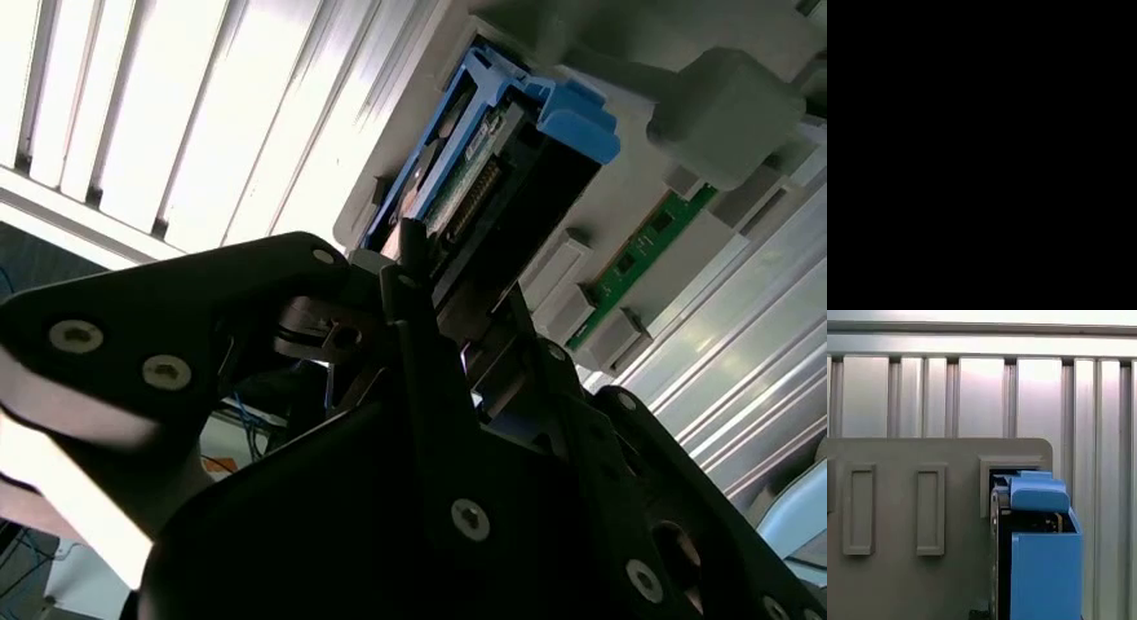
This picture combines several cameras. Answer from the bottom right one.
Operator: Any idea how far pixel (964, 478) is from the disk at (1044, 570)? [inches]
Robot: 7.1 inches.
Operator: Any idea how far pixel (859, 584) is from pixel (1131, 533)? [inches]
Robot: 7.3 inches.
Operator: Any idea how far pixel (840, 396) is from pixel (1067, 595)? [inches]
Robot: 9.4 inches.
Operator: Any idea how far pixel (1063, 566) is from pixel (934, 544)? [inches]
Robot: 7.1 inches.
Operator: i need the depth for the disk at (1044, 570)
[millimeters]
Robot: 120 millimeters.
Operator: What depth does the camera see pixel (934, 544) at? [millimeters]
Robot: 292 millimeters.
